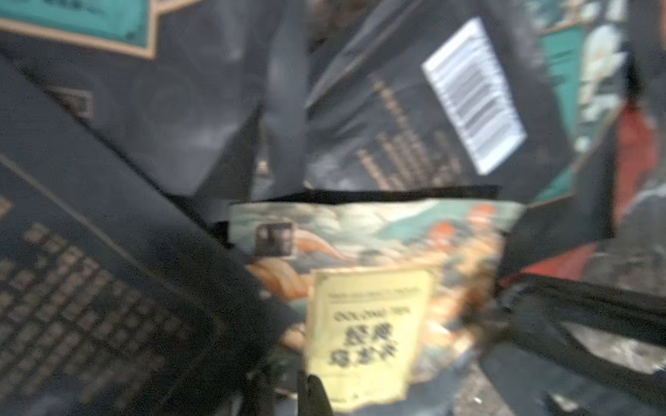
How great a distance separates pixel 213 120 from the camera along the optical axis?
61 mm

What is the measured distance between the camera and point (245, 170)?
68mm

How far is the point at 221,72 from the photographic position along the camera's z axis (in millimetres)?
61

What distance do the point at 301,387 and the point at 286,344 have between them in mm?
11

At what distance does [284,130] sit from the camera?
0.072m

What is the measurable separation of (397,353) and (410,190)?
46 millimetres

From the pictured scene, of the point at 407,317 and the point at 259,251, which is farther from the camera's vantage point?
the point at 407,317

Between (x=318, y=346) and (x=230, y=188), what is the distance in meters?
0.047

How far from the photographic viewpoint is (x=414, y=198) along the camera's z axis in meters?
0.094

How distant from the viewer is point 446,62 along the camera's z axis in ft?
0.294

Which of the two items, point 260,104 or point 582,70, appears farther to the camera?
point 582,70

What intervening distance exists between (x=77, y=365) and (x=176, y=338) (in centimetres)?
1.7

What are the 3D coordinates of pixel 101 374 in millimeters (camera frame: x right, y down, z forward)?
(-44, 29, 57)

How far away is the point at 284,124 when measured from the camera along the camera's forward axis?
72 millimetres

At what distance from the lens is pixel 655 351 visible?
0.196m

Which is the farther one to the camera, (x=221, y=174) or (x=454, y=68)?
(x=454, y=68)

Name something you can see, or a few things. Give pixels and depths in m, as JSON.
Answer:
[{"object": "yellow-labelled oolong sachet", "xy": [368, 324], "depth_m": 0.093}]

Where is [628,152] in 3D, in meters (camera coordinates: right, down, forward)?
(0.104, -0.019, 0.133)
